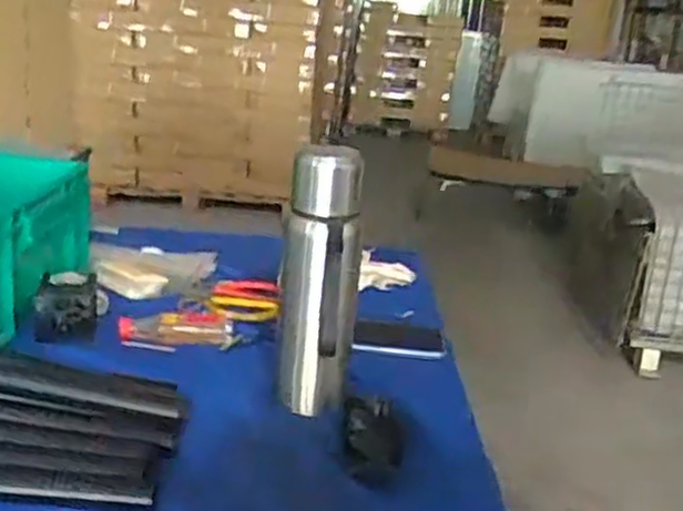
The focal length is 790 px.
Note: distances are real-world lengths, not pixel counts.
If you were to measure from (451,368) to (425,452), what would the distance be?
0.646 ft

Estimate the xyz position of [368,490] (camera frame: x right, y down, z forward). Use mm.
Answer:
(22, 193, 648)

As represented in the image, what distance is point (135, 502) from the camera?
1.922ft

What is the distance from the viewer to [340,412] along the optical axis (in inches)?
28.21

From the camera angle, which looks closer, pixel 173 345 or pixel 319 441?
pixel 319 441

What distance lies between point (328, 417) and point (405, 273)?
46.7cm

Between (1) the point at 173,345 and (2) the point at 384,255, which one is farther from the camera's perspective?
(2) the point at 384,255

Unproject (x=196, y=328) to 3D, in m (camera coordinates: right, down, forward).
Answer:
(-0.163, 0.083, 0.890)

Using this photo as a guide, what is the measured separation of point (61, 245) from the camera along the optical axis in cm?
94.4

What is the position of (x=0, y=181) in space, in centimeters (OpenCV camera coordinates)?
(-45.5, -9.9, 105.5)

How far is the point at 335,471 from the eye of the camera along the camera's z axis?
0.658m

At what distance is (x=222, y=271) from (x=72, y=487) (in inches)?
22.53

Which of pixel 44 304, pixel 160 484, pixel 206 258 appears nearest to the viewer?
pixel 160 484

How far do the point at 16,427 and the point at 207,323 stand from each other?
282 millimetres

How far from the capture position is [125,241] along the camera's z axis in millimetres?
1192

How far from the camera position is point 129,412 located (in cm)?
67.3

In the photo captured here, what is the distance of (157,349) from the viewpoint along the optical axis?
85.7 cm

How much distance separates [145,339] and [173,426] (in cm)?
21.8

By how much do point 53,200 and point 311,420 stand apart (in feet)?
1.453

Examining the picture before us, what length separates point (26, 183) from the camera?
1057mm

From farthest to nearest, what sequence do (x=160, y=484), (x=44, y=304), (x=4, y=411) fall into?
(x=44, y=304), (x=4, y=411), (x=160, y=484)

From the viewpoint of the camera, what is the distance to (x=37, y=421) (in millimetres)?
664

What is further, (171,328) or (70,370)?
(171,328)
